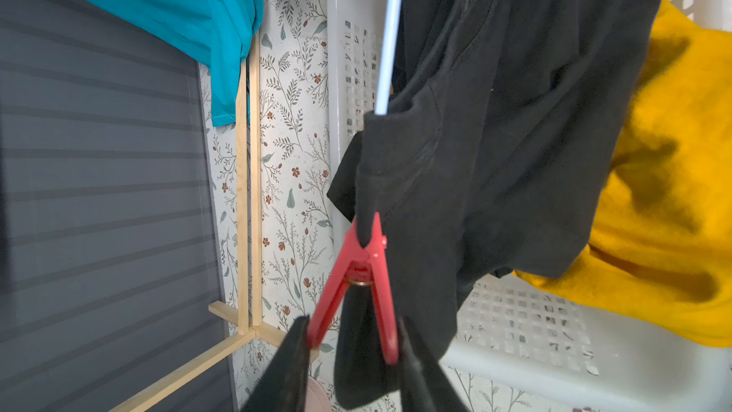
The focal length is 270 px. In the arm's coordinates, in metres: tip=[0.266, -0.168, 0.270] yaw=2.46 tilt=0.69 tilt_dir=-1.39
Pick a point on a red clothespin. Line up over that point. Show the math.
Red clothespin: pixel (360, 270)
Where the gripper would land: (398, 284)
Offset right in the picture ≈ 0.003 m
Offset up in the picture ≈ 0.020 m
Picture right, in the arm's axes = (cos(yaw), sin(yaw)) = (cos(2.46), sin(2.46)) = (-0.777, 0.630)
Picture up, in the arm's axes = (-sin(yaw), cos(yaw)) = (-0.630, -0.777)
Move = offset right × picture right + offset up × picture up = 0.003 × (-0.777, 0.630) + 0.020 × (-0.630, -0.777) = (-0.015, -0.014) m
Goal = tip + move = (0.266, -0.168) + (-0.015, -0.014) = (0.251, -0.182) m
Distance to move = √((-0.015)² + (-0.014)²) = 0.021 m
Lined up already (within 0.02 m)? 0.021 ≥ 0.02, so no
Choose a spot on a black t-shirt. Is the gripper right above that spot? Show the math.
Black t-shirt: pixel (507, 124)
Where the gripper would land: (398, 284)
Offset right in the picture ≈ 0.042 m
Offset up in the picture ≈ 0.079 m
Picture right, in the arm's axes = (cos(yaw), sin(yaw)) = (cos(2.46), sin(2.46)) = (-0.777, 0.630)
Picture up, in the arm's axes = (-sin(yaw), cos(yaw)) = (-0.630, -0.777)
Move = offset right × picture right + offset up × picture up = 0.042 × (-0.777, 0.630) + 0.079 × (-0.630, -0.777) = (-0.082, -0.035) m
Goal = tip + move = (0.266, -0.168) + (-0.082, -0.035) = (0.184, -0.203) m
Distance to move = √((-0.082)² + (-0.035)²) = 0.089 m
Lined up (within 0.02 m)? 0.089 ≥ 0.02, so no
